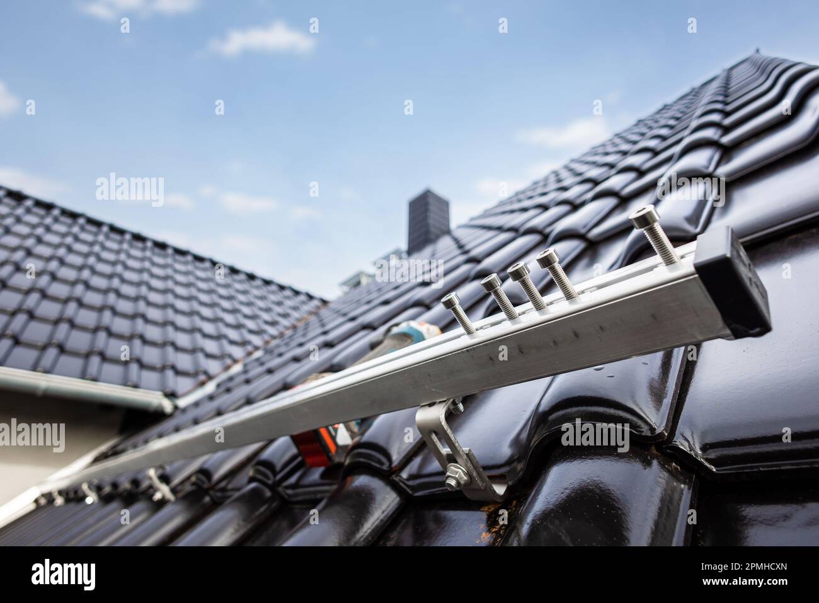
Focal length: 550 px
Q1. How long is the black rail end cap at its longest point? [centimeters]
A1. 4.8

